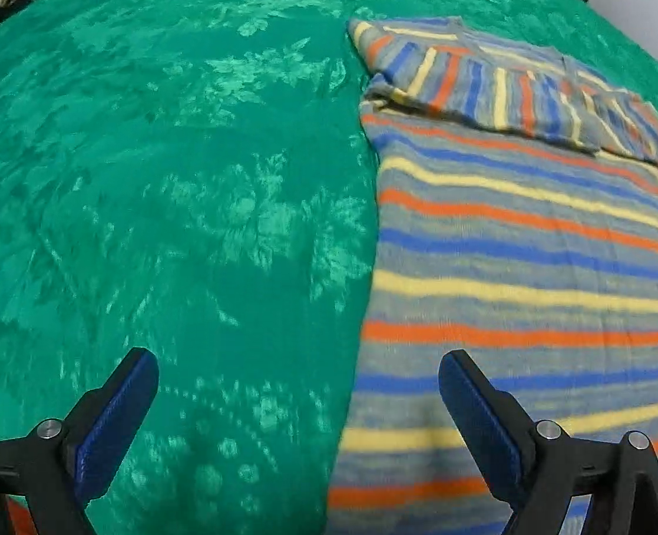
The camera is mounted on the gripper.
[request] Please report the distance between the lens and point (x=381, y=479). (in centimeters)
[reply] Point (x=381, y=479) sits about 13.2 centimeters away.
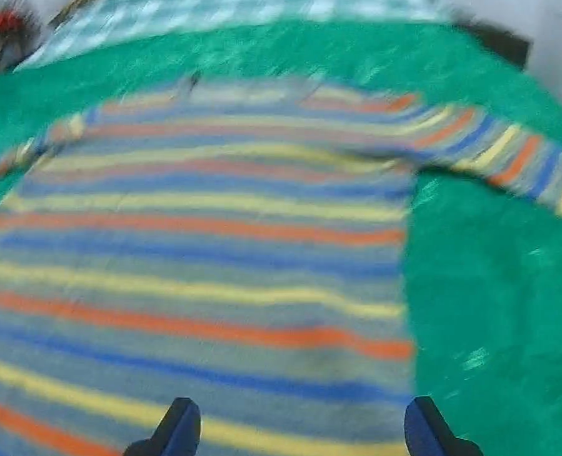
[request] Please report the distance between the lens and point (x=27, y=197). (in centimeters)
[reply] Point (x=27, y=197) sits about 30.2 centimeters away.
